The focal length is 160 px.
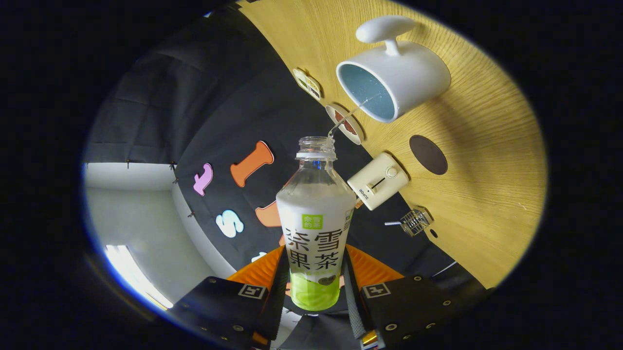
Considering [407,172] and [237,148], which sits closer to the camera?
[407,172]

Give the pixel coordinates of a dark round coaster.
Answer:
(428, 154)

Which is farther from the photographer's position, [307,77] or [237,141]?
[237,141]

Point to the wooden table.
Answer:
(486, 146)

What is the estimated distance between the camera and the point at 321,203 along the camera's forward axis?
0.090 metres

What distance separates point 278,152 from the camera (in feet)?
2.552

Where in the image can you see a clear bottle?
[315, 228]

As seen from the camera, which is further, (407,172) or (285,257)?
(407,172)

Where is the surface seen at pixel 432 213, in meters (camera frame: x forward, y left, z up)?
(0.378, -0.348, -0.110)

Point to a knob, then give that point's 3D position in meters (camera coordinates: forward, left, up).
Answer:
[391,172], at (0.363, -0.186, 0.025)

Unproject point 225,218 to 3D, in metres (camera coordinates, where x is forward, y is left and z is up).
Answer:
(0.933, 0.621, -0.296)

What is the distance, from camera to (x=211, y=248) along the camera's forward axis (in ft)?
3.605

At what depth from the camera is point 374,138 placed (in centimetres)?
40.2

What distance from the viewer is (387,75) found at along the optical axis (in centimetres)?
6.9

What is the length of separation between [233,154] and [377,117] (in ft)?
3.052

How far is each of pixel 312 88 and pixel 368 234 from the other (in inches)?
29.54

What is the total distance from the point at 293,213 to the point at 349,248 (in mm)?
72

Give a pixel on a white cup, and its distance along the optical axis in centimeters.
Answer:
(393, 80), 7.1 centimeters

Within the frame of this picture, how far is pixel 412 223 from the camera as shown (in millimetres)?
465

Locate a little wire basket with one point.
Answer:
[414, 220]

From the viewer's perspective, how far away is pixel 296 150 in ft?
2.469

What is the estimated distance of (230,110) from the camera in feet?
2.759

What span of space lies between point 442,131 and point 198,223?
1.585 meters
